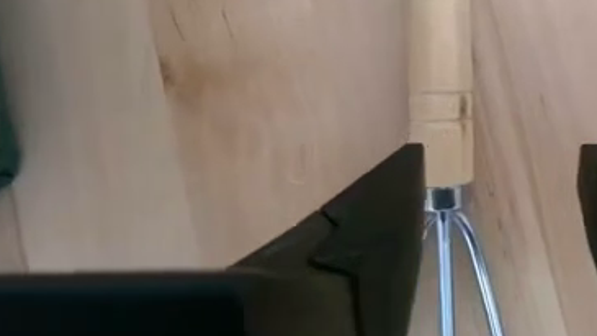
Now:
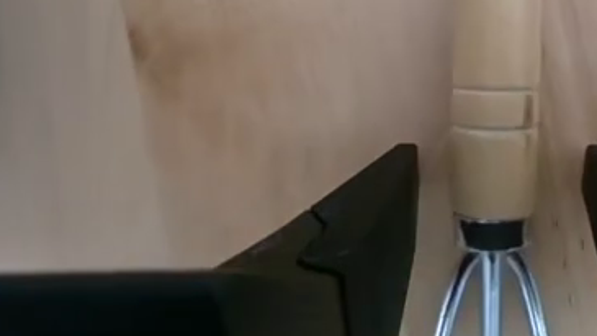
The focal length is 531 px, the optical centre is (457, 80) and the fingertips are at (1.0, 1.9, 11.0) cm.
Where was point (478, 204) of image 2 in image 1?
[433, 177]
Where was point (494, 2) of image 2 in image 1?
[436, 33]
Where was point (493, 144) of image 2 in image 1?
[441, 132]
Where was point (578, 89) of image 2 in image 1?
[503, 90]
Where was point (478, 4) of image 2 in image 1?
[425, 33]
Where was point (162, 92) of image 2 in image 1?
[188, 110]
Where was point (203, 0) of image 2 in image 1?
[218, 37]
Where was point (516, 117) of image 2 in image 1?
[455, 111]
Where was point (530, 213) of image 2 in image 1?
[470, 181]
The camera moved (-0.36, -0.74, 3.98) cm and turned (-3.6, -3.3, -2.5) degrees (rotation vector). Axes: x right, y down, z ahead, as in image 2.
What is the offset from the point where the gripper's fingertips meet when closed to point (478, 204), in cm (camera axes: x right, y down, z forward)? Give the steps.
Same point in image 1: (433, 177)
Lens distortion: small
Corrected for the turn = (433, 177) rotated by (3.6, 3.3, 2.5) degrees = (460, 142)
Disparity in y = 142 - 204 = -62 px
Pixels from centre = 142 - 80 = 62 px
Depth = (focal length * move down - pixels from centre * move ahead) / disparity = (531 * (-0.74) - 62 * 3.98) / (-62) = (-392.94 - 246.76) / (-62) = -639.7 / (-62) = 10.3 cm
Right of the camera = (x - centre x) * depth / focal length = (478 - 457) * 10.3 / 531 = 0.4 cm
Down from the camera = (y - centre y) * depth / focal length = (204 - 80) * 10.3 / 531 = 2.4 cm
Offset = (right, down, depth) - fingertips = (0.4, 2.4, 10.3) - (1.0, 1.9, 11.0) = (-0.6, 0.5, -0.7) cm
Between the fingers? yes
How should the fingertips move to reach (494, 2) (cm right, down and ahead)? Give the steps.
Same point in image 1: (436, 33)
Lens distortion: small
Corrected for the turn = (436, 33) rotated by (3.6, 3.3, 2.5) degrees = (469, -1)
Disparity in x = 469 - 494 = -25 px
Pixels from centre = 469 - 457 = 12 px
Depth = (focal length * move right - pixels from centre * move ahead) / disparity = (531 * (-0.36) - 12 * 3.98) / (-25) = (-191.16 - 47.76) / (-25) = -238.92 / (-25) = 9.6 cm
Right of the camera = (x - centre x) * depth / focal length = (494 - 457) * 9.6 / 531 = 0.7 cm
Down from the camera = (y - centre y) * depth / focal length = (2 - 80) * 9.6 / 531 = -1.4 cm
Offset = (right, down, depth) - fingertips = (0.7, -1.4, 9.6) - (1.0, 1.9, 11.0) = (-0.3, -3.3, -1.4) cm
Between the fingers? no
